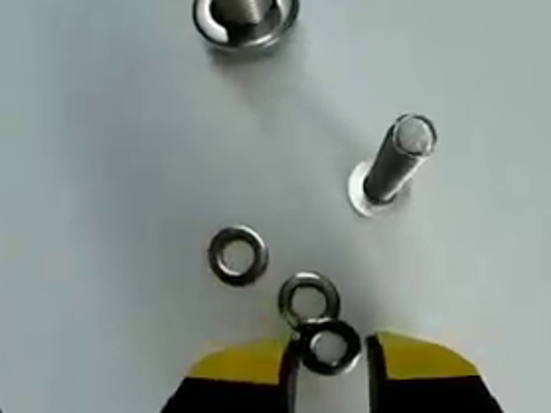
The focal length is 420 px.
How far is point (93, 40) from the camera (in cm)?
15.0
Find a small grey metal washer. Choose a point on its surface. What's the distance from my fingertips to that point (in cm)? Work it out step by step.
Where the fingertips would meet: pixel (350, 323), depth ~ 12.8 cm
Small grey metal washer: pixel (234, 234), depth ~ 12.9 cm
Forward = object depth - fingertip depth = 12.9 - 12.8 = 0.1 cm
Right of the fingertips ~ -3.7 cm
Down from the fingertips ~ -3.0 cm
Straight-line distance = sqrt(forward**2 + right**2 + down**2) = sqrt(0.1**2 + (-3.7)**2 + (-3.0)**2) = 4.8 cm
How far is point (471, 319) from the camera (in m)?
0.12
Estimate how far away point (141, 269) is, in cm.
12.7
